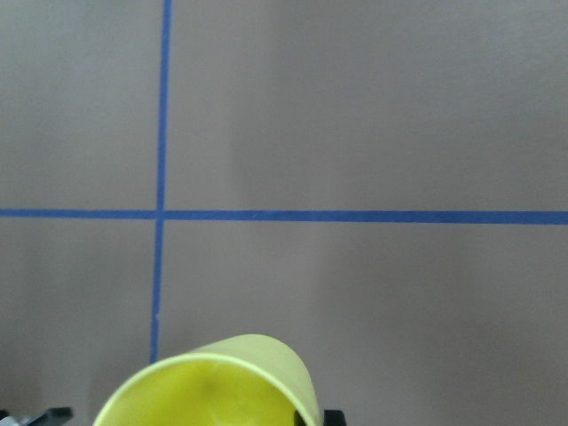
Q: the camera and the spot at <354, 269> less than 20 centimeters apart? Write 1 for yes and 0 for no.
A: 0
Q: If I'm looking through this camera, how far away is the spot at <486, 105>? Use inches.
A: 12.7 inches
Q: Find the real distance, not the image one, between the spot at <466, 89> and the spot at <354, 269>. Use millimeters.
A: 173 millimeters
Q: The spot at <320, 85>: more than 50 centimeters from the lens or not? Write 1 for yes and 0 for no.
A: 0
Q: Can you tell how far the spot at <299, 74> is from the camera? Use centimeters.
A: 37.7 centimeters
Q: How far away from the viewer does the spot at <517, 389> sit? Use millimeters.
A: 312 millimeters
